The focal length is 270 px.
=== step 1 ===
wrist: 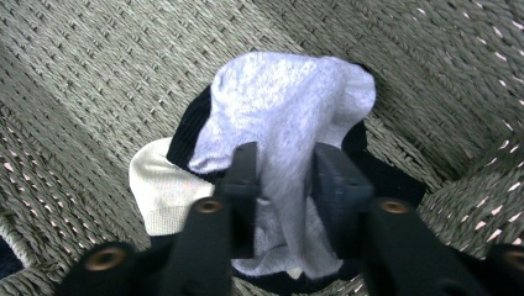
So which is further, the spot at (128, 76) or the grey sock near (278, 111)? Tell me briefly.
The spot at (128, 76).
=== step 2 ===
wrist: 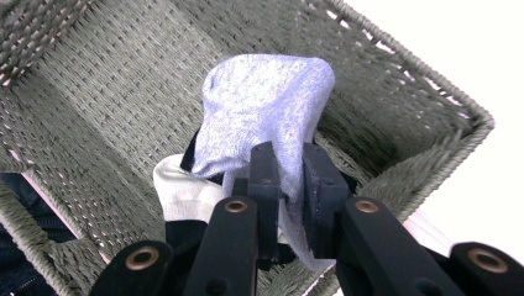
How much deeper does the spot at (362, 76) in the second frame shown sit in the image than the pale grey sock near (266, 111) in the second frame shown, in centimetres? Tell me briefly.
About 7.7 centimeters further away.
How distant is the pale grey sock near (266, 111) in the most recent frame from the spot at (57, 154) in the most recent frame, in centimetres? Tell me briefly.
About 26.8 centimeters.
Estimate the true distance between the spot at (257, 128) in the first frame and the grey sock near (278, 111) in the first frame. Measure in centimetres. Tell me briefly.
They're about 1.3 centimeters apart.
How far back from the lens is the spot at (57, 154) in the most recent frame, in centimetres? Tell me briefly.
Estimated at 28.5 centimeters.
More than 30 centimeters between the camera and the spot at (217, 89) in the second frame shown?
No.
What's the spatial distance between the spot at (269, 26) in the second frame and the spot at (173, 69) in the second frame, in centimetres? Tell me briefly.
It's about 11.6 centimeters.
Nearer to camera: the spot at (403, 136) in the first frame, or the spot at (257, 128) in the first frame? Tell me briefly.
Going with the spot at (257, 128) in the first frame.
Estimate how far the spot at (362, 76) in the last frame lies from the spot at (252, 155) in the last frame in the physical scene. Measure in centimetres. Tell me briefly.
Roughly 15.3 centimeters in a straight line.
